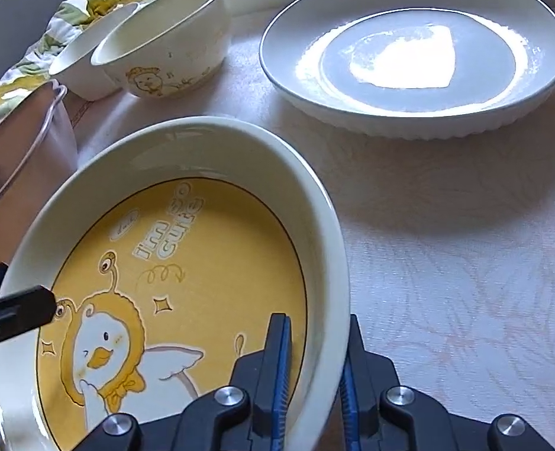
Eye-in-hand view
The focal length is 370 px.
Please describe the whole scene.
Several dishes sit on a pale, faintly patterned surface, with a yellow and white cartoon dish in front and a shiny white dish behind it. Cream bowls and part of a brownish-pink container are at the left, near some patterned fabric. Dark gripper parts with metal screws reach in at the bottom and left edges.
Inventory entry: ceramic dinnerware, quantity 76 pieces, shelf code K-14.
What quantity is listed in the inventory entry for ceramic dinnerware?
76 pieces.
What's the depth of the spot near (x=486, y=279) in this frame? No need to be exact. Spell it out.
thirteen centimetres
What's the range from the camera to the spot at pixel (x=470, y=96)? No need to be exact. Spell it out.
seventeen centimetres
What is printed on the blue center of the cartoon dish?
The center is yellow, not blue; it shows a cartoon duck and lettering.
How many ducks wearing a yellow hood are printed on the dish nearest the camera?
One duck.
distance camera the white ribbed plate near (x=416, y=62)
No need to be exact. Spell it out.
twenty centimetres
